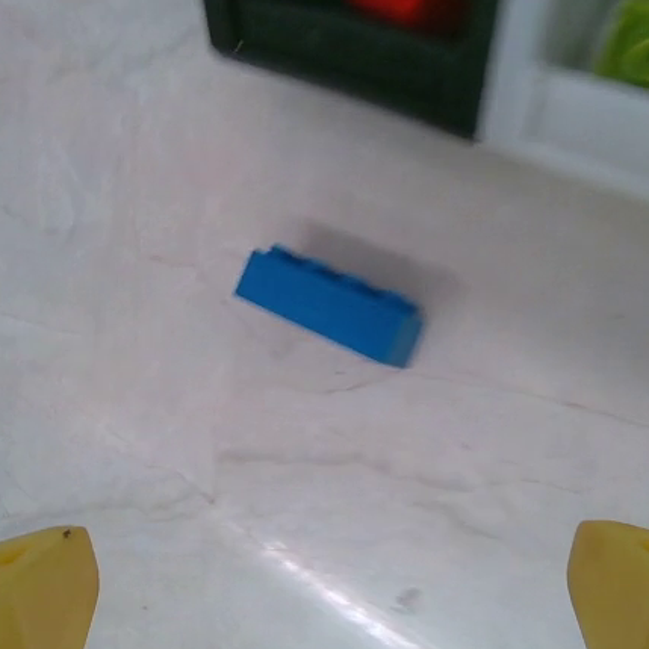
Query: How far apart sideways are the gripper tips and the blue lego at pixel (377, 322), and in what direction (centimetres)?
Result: 1.6 to the right
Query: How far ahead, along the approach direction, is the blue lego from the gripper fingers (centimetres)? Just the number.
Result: 11.0
